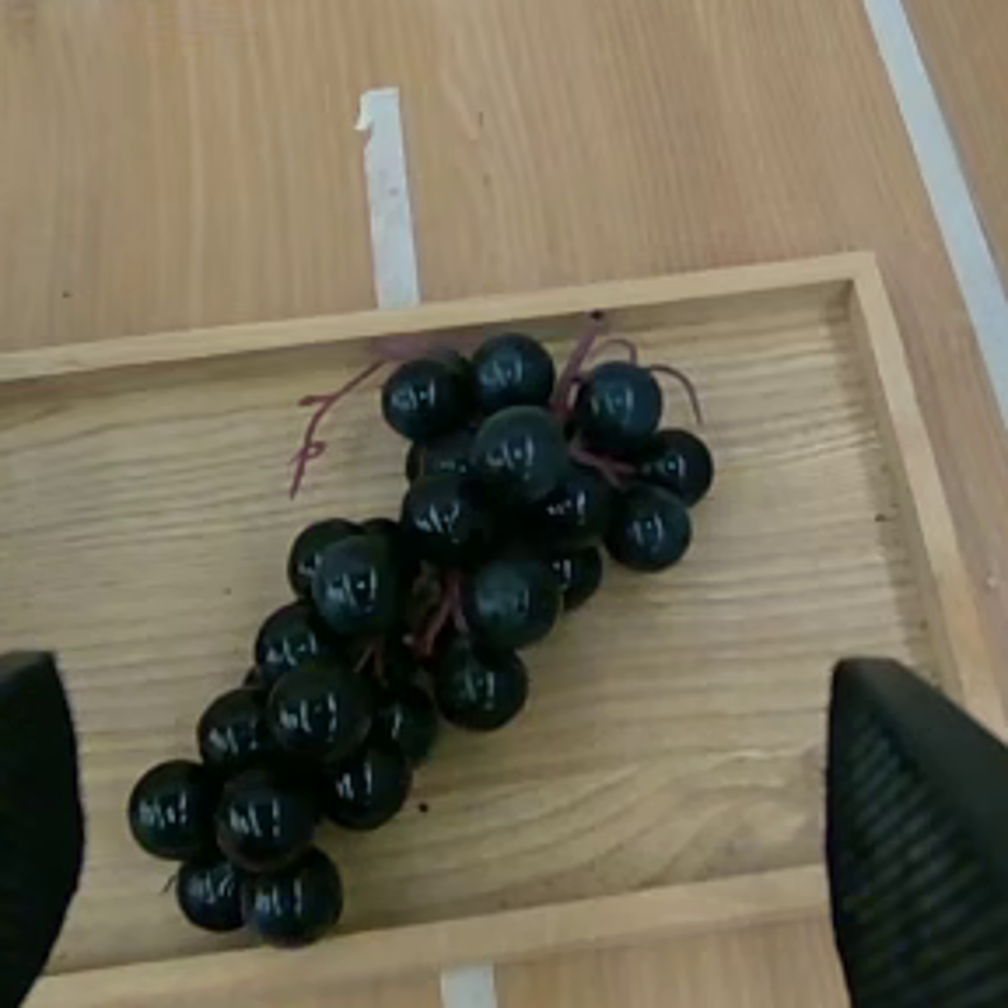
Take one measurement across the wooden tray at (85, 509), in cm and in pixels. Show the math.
True span ≈ 15.8 cm
Edges: (372, 314), (458, 959)
Span in the image = sqrt((458 - 372)^2 + (959 - 314)^2) = 651 px
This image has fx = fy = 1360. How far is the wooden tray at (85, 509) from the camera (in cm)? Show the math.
Distance from the camera = focal length * true span / span in the image = 1360 * 15.8 / 651 = 33.0 cm
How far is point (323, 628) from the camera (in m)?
0.289
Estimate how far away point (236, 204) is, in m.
0.402
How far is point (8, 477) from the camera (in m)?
0.351
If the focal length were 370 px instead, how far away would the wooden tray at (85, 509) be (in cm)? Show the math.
Distance from the camera = focal length * true span / span in the image = 370 * 15.8 / 651 = 9.0 cm
